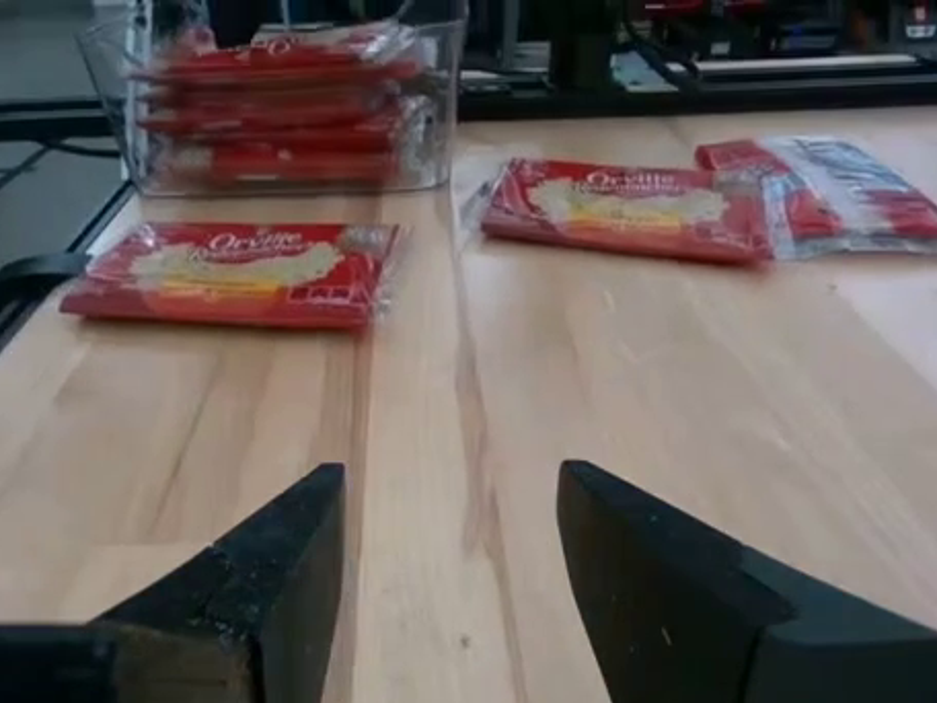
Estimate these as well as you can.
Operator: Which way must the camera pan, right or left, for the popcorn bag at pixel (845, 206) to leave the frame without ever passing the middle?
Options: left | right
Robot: left
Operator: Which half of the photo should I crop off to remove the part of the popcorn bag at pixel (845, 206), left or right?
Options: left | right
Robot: right
